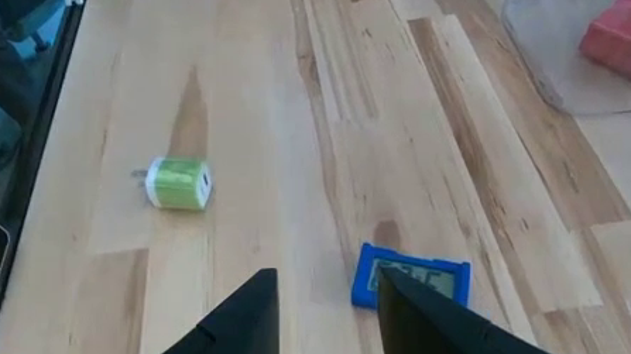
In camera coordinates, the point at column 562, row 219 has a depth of 29.2 cm.
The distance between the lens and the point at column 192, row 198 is 29.5 cm.
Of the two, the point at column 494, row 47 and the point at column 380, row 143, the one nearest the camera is the point at column 380, row 143.
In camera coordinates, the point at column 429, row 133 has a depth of 34.2 cm.
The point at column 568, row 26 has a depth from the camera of 39.2 cm.
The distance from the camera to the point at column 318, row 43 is 41.5 cm.
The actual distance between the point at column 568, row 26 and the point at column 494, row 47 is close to 6.0 cm.
